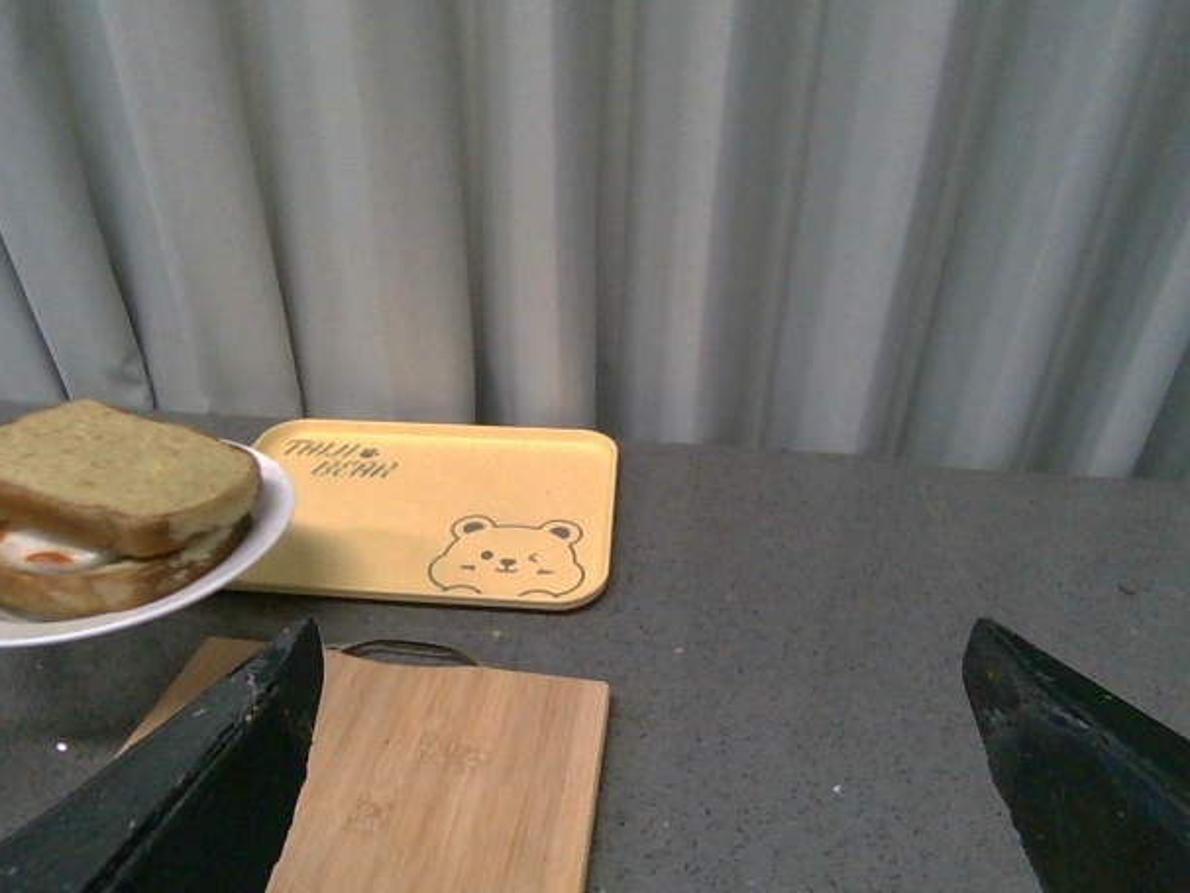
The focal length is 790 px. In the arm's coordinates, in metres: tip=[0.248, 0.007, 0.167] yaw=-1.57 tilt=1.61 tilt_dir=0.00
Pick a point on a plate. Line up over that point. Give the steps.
Plate: at (258, 542)
Spot straight below the gripper: below the picture
Offset right in the picture ≈ -0.174 m
Offset up in the picture ≈ 0.265 m
Picture right, in the arm's axes = (cos(yaw), sin(yaw)) = (cos(-1.57), sin(-1.57)) = (0.001, -1.000)
Picture up, in the arm's axes = (-sin(yaw), cos(yaw)) = (1.000, 0.001)
Move = offset right × picture right + offset up × picture up = -0.174 × (0.001, -1.000) + 0.265 × (1.000, 0.001) = (0.265, 0.174) m
Goal = tip + move = (0.248, 0.007) + (0.265, 0.174) = (0.513, 0.181) m
Distance to move = √(0.265² + 0.174²) = 0.317 m
Lined up before moving (within 0.02 m)? 0.317 ≥ 0.02, so no
